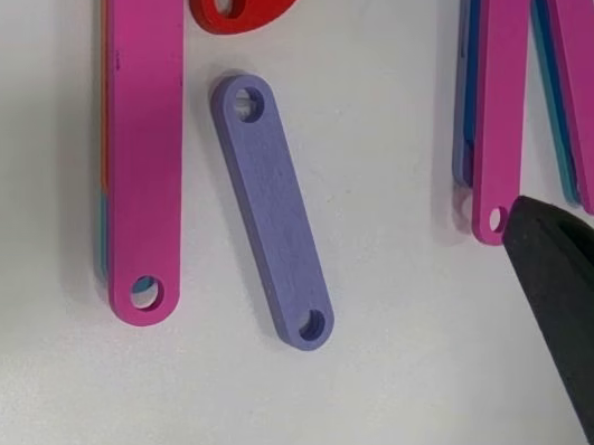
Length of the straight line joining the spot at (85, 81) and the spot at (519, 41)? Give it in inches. 6.0
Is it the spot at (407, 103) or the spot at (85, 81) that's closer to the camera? spot at (85, 81)
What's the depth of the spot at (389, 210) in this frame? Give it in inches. 9.9
